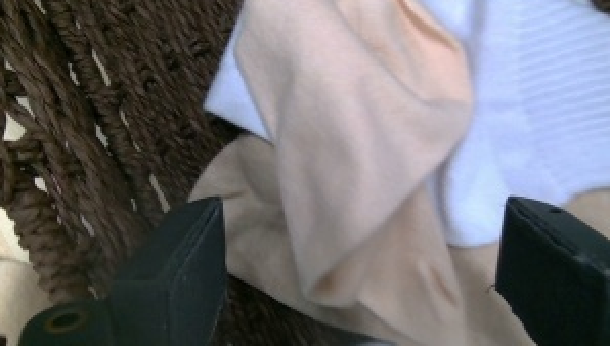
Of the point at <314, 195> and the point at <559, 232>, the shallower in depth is the point at <559, 232>.
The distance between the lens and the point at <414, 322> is 0.14 m.
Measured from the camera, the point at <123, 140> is 0.17 m away.
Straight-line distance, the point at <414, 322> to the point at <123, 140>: 0.12 m.
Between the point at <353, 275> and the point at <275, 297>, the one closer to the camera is the point at <353, 275>.
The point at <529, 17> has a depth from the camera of 0.14 m.
